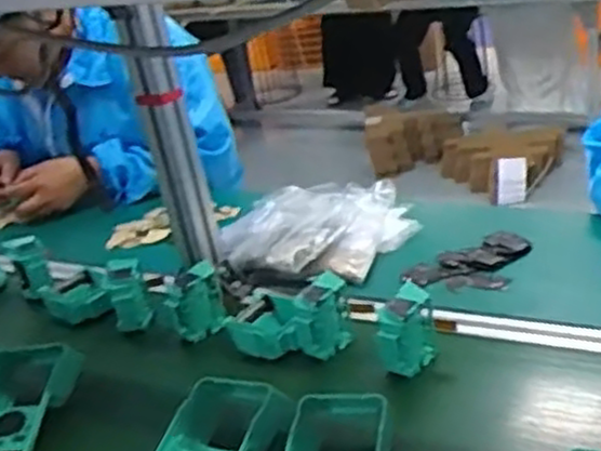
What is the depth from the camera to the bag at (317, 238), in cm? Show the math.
Edge pixels: (218, 243), (418, 229)
True size parallel to the image plane ≈ 26.7 cm
Apparent size = √((418 - 218)² + (243 - 229)²) = 200 px
Focal length ≈ 790 px
Distance = focal length × true size / apparent size = 790 × 26.7 / 200 = 105.5 cm
